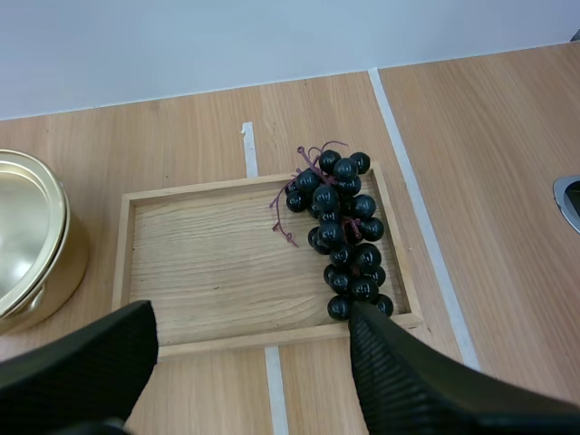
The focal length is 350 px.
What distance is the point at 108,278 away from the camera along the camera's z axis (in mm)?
338

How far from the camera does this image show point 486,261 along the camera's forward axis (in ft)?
1.077

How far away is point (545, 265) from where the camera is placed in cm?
32.4

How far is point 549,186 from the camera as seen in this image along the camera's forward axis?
35.9cm

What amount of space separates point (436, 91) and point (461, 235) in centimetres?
18.8

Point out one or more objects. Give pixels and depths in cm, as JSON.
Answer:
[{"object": "wooden tray", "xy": [209, 264], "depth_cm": 33.0}, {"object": "grapes", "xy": [341, 235], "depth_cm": 28.0}, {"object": "pot", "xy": [32, 240], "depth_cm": 28.0}]

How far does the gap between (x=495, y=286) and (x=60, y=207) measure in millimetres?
384

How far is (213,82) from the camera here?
0.427 metres

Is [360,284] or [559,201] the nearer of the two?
[360,284]

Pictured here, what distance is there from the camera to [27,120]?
429mm

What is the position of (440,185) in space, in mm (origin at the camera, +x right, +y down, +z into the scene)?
(155, -37, 365)

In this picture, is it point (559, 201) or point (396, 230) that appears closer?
point (396, 230)

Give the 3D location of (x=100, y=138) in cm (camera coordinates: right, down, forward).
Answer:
(-22.8, -9.8, 41.3)

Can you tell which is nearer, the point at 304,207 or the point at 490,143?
the point at 304,207

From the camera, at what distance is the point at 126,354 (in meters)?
0.097

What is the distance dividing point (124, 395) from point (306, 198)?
0.241 metres

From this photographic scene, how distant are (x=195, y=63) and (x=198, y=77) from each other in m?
0.020

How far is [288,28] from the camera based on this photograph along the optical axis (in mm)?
374
